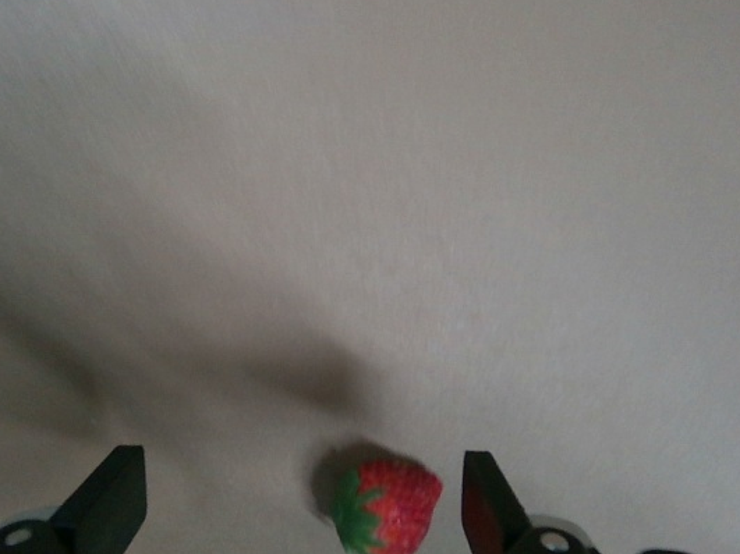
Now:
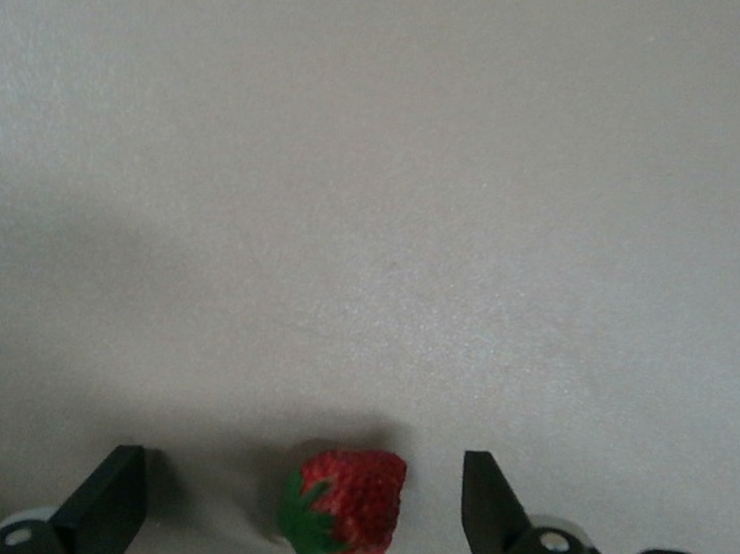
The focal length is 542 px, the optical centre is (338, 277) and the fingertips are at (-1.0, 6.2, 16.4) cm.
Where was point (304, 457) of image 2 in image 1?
[360, 459]
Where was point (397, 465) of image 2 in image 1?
[439, 488]
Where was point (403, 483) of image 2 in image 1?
[440, 504]
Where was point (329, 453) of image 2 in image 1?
[384, 463]
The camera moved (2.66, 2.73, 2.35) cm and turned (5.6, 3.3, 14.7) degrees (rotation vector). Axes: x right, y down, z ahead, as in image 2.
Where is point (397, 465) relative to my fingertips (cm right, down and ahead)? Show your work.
Match in image 1: (439, 488)
Lens distortion: small
Corrected for the turn = (439, 488) rotated by (-5.6, -3.3, -14.7) degrees = (469, 518)
Disparity in x = 469 - 397 = 72 px
Pixels from centre = 469 - 338 = 131 px
Depth = (focal length * move right - pixels from centre * move ahead) / disparity = (542 * 2.66 - 131 * 2.35) / 72 = (1441.72 - 307.85) / 72 = 1133.87 / 72 = 15.7 cm
Right of the camera = (x - centre x) * depth / focal length = (397 - 338) * 15.7 / 542 = 1.7 cm
Down from the camera = (y - centre y) * depth / focal length = (465 - 277) * 15.7 / 542 = 5.4 cm
Offset = (right, down, depth) - fingertips = (1.7, 5.4, 15.7) - (-1.0, 6.2, 16.4) = (2.7, -0.8, -0.7) cm
Would the fingertips close on that exact spot? maybe
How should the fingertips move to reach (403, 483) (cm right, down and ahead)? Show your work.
Match in image 1: (440, 504)
Lens distortion: small
Corrected for the turn = (440, 504) rotated by (-5.6, -3.3, -14.7) degrees = (475, 534)
Disparity in x = 475 - 403 = 72 px
Pixels from centre = 475 - 338 = 137 px
Depth = (focal length * move right - pixels from centre * move ahead) / disparity = (542 * 2.66 - 137 * 2.35) / 72 = (1441.72 - 321.95) / 72 = 1119.77 / 72 = 15.6 cm
Right of the camera = (x - centre x) * depth / focal length = (403 - 338) * 15.6 / 542 = 1.9 cm
Down from the camera = (y - centre y) * depth / focal length = (483 - 277) * 15.6 / 542 = 5.9 cm
Offset = (right, down, depth) - fingertips = (1.9, 5.9, 15.6) - (-1.0, 6.2, 16.4) = (2.9, -0.3, -0.8) cm
Would the fingertips close on that exact spot? maybe
